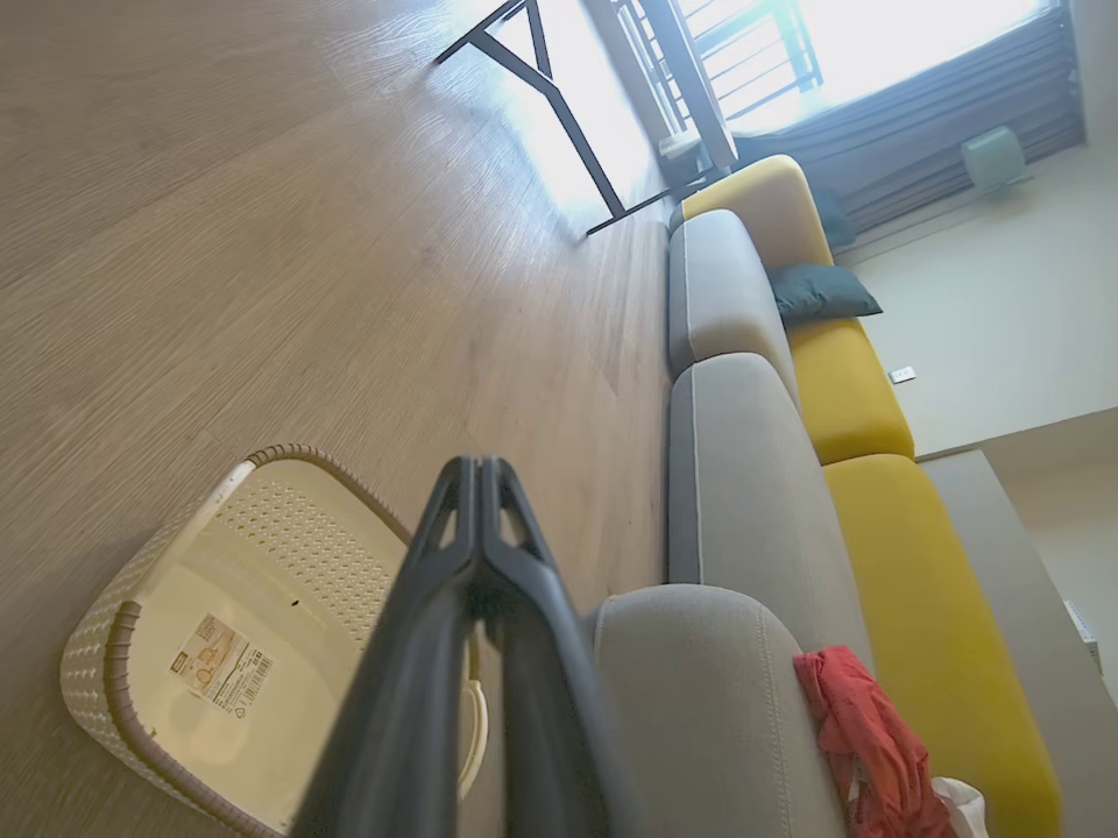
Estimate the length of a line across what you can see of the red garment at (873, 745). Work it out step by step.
Physical size: about 9.5 cm
Opposite edges: (829, 760), (913, 732)
Apparent size = sqrt((913 - 829)^2 + (760 - 732)^2) = 89 px
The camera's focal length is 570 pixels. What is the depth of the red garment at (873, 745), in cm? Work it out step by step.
Distance = focal length * physical size / apparent size = 570 * 9.5 / 89 = 60.8 cm
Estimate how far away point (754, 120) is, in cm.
336.4
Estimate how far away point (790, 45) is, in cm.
313.8
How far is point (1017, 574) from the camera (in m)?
1.675
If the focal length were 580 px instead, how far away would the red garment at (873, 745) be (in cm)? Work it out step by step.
Distance = focal length * physical size / apparent size = 580 * 9.5 / 89 = 61.9 cm
